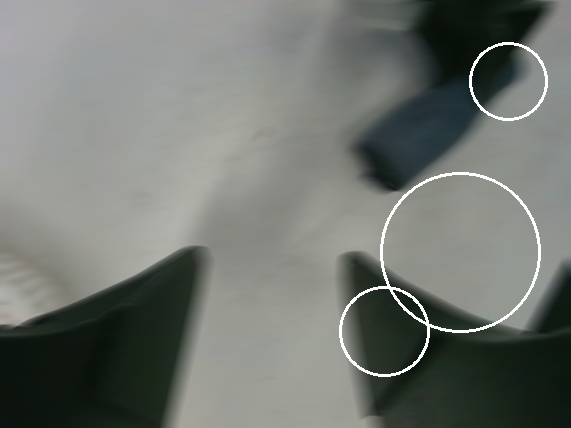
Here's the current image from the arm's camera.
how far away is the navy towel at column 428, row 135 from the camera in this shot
27.6 cm

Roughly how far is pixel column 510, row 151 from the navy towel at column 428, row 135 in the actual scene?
13.3 cm

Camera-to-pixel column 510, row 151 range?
34.7 cm

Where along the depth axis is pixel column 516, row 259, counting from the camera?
35.7 cm

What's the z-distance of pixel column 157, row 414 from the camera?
10.2 cm

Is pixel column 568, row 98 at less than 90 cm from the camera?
yes

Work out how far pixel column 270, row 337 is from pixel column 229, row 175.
15.5 cm

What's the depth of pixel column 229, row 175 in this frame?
31.4 cm

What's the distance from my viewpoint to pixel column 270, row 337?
33.0 cm

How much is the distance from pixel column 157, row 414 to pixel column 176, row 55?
28.6 cm

